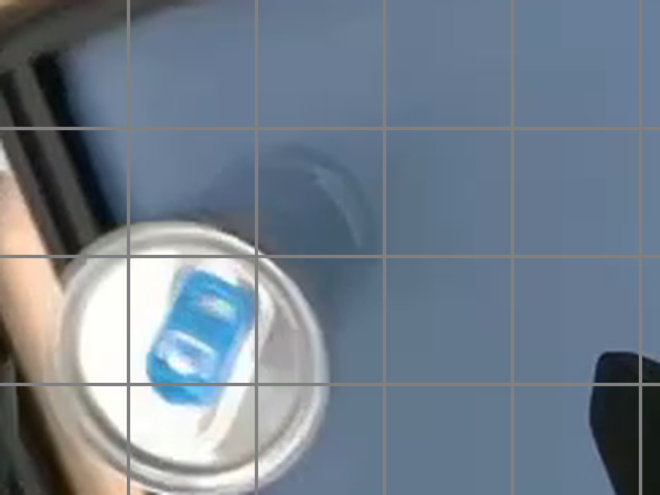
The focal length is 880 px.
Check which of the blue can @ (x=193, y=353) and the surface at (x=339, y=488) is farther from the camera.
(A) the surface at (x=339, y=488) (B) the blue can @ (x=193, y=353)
A

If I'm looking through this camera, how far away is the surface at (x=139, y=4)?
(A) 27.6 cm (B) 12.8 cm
A

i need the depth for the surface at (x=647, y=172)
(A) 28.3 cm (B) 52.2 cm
A

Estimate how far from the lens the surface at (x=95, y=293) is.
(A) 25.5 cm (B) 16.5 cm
B

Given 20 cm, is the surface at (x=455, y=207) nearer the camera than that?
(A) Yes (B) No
B

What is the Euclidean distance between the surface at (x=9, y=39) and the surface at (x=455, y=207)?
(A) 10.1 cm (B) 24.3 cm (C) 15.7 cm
C

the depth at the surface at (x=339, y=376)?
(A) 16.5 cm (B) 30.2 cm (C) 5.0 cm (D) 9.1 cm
B

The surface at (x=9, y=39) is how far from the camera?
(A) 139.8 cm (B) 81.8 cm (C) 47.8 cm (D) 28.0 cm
D

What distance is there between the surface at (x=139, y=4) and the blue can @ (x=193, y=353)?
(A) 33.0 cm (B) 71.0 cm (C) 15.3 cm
C

